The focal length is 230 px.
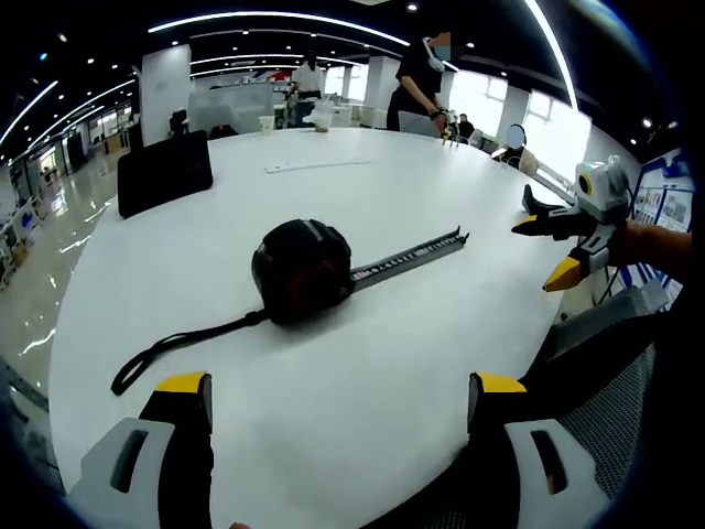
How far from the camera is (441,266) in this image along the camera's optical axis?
0.305 metres

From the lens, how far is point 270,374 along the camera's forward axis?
17.4cm

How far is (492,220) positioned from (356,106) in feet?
19.474

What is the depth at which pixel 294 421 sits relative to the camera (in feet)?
0.489

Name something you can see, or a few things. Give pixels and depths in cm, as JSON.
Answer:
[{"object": "tape measure", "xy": [303, 270], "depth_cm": 17.3}, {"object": "table", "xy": [364, 164], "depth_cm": 59.7}]

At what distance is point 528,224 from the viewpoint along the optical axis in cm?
23.8

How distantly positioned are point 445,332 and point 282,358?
0.166 m

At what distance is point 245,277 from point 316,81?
2.941 meters

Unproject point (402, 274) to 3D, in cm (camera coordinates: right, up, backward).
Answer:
(7.0, -0.7, -28.3)

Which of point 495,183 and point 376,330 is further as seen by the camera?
point 495,183

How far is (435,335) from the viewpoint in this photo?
0.221 m

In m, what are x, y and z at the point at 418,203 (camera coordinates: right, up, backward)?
(0.146, 0.135, -0.447)

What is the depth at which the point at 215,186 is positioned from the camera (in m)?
0.423

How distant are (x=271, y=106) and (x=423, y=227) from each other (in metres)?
1.061

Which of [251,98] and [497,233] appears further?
[251,98]

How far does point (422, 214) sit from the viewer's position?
16.25 inches

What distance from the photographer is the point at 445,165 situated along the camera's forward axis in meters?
0.760

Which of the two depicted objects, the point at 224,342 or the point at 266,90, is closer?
the point at 224,342
